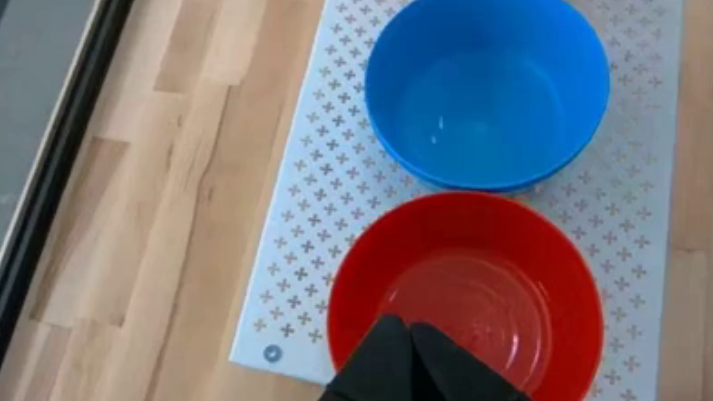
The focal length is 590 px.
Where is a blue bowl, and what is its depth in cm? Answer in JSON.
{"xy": [487, 80], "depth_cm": 33.4}
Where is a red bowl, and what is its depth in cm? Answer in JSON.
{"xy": [461, 264], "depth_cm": 29.3}
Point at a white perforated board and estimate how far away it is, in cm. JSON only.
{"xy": [341, 184], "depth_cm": 34.0}
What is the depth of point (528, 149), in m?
0.318
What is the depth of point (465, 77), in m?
0.334
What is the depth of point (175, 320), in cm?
47.4
